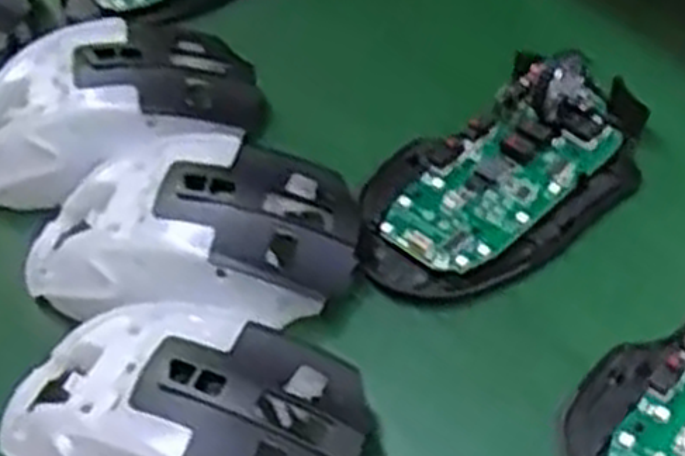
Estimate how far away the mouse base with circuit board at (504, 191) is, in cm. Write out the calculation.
Endpoints: (374, 284), (625, 82)
Actual size ≈ 10.9 cm
Apparent size = √((625 − 374)² + (284 − 82)²) = 322 px
Focal length ≈ 1100 px
Depth = focal length × actual size / apparent size = 1100 × 10.9 / 322 = 37.2 cm
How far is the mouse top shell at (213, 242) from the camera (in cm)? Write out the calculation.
Endpoints: (29, 249), (355, 259)
Actual size ≈ 10.6 cm
Apparent size = √((355 − 29)² + (259 − 249)²) = 326 px
Depth = focal length × actual size / apparent size = 1100 × 10.6 / 326 = 35.8 cm
